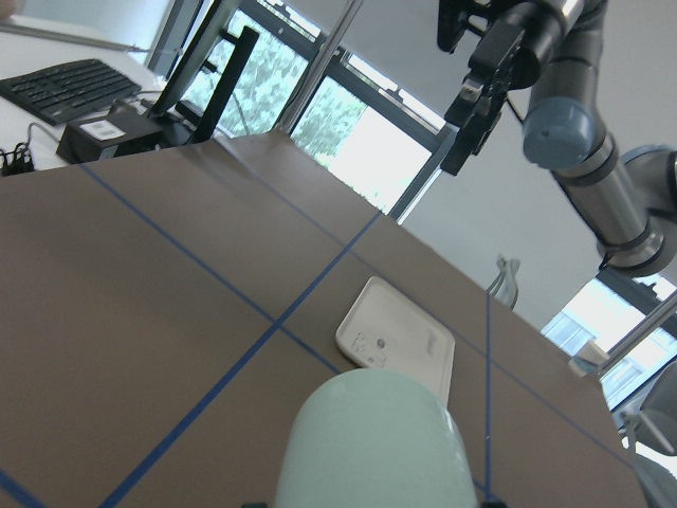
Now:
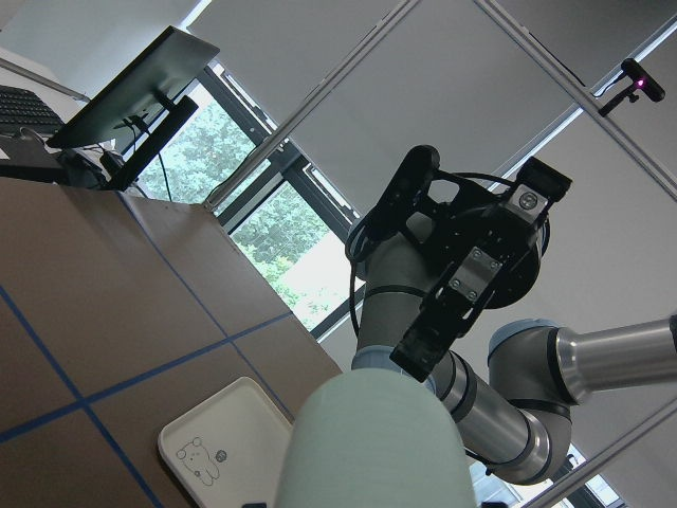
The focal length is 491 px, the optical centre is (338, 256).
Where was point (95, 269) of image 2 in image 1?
[233, 215]
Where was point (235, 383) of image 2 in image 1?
[368, 284]
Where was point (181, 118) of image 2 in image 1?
[244, 50]
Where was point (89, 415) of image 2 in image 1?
[285, 332]
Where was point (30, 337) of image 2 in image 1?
[222, 283]
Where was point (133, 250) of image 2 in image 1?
[249, 190]
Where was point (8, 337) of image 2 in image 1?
[210, 287]
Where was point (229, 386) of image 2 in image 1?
[365, 288]
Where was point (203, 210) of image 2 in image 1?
[279, 134]
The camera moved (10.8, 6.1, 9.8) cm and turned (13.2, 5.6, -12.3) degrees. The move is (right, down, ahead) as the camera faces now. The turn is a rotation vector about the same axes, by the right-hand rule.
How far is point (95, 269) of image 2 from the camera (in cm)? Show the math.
In image 1: (233, 215)
Lens distortion: small
Without the rotation = (233, 215) rotated by (-13.2, -5.6, 12.3) degrees = (181, 301)
Parallax in x = 181 - 95 = 86 px
Pixels from centre = 181 - 338 = -157 px
Depth = (focal length * move right - pixels from centre * move ahead) / parallax = (491 * 10.8 - (-157) * 9.8) / 86 = (5302.8 - (-1538.6)) / 86 = 6841.4 / 86 = 79.6 cm
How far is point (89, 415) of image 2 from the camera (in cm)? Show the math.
In image 1: (285, 332)
Lens distortion: small
Without the rotation = (285, 332) rotated by (-13.2, -5.6, 12.3) degrees = (202, 436)
Parallax in x = 202 - 89 = 113 px
Pixels from centre = 202 - 338 = -136 px
Depth = (focal length * move right - pixels from centre * move ahead) / parallax = (491 * 10.8 - (-136) * 9.8) / 113 = (5302.8 - (-1332.8)) / 113 = 6635.6 / 113 = 58.7 cm
